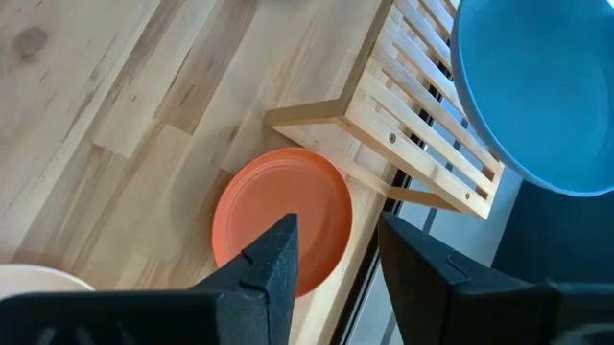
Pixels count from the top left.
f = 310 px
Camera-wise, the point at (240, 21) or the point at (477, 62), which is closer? point at (477, 62)
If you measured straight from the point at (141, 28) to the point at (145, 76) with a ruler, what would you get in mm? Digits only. 47
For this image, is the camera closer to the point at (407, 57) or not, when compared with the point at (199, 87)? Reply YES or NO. YES
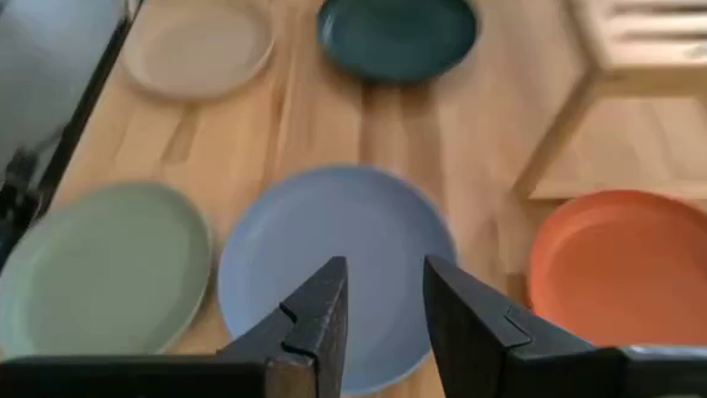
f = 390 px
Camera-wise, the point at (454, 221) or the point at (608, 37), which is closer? point at (608, 37)
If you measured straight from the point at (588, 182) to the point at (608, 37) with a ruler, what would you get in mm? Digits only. 176
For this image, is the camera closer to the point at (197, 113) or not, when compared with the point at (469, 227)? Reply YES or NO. NO
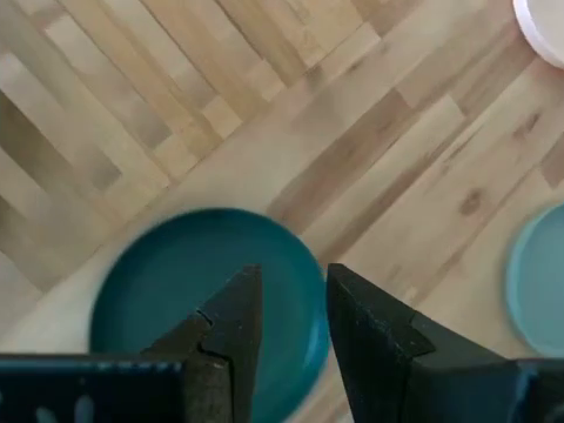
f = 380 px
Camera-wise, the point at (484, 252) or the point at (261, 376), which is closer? point at (261, 376)
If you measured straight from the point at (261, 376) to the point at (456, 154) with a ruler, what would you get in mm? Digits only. 304
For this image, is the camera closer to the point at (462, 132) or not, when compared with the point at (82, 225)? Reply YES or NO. NO
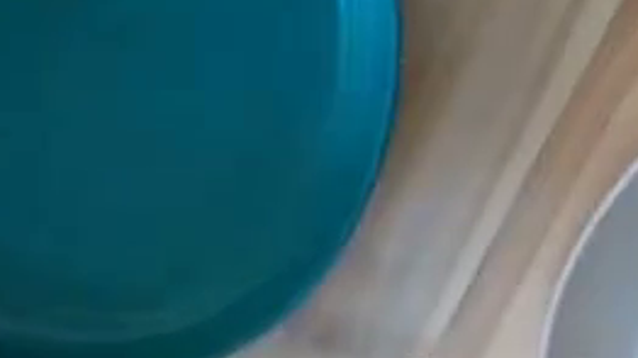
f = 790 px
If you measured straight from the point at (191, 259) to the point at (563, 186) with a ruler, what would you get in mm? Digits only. 109
